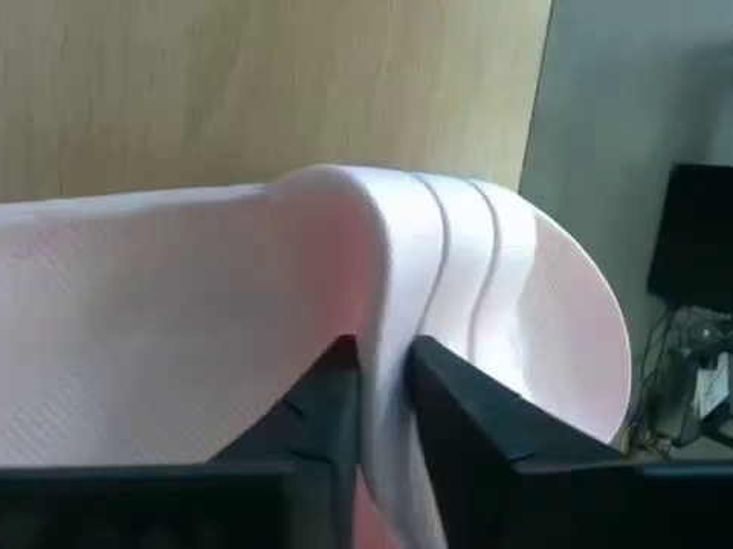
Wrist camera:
(1) I'd like to know the vertical offset, gripper frame, from my fingers' line to the strap located at (382, 290).
Solution: 1.6 centimetres up
(2) Left/right offset of the strap located at (382, 290) with respect to the end effector?
Solution: 0.4 centimetres left
